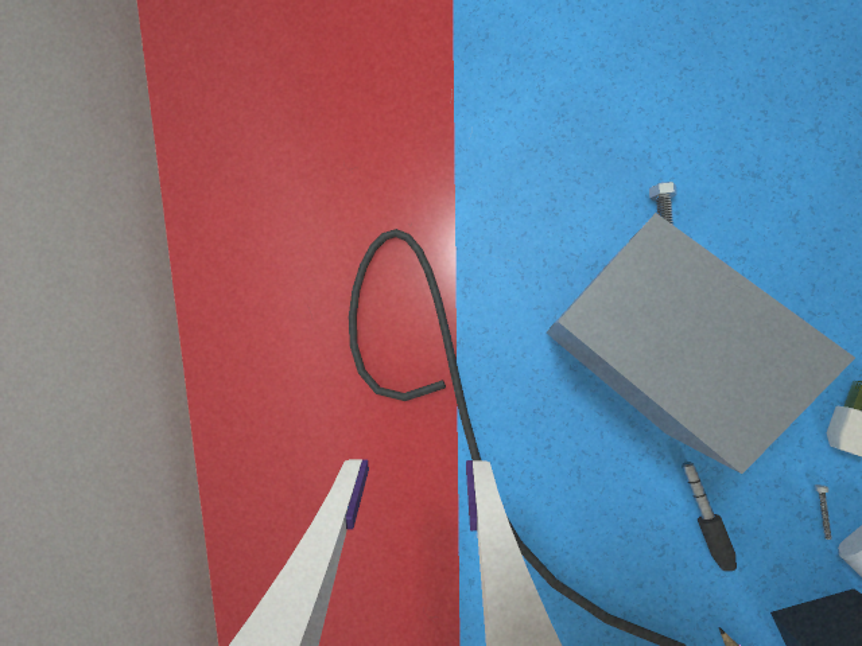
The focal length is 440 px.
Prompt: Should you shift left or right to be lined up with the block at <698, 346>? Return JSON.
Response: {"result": "right"}

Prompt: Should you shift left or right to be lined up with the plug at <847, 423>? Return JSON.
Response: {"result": "right"}

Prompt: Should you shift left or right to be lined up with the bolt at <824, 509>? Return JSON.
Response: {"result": "right"}

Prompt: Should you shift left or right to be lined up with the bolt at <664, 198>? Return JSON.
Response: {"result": "right"}

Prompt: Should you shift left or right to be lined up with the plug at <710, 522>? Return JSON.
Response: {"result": "right"}

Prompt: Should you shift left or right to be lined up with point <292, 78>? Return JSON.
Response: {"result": "left"}

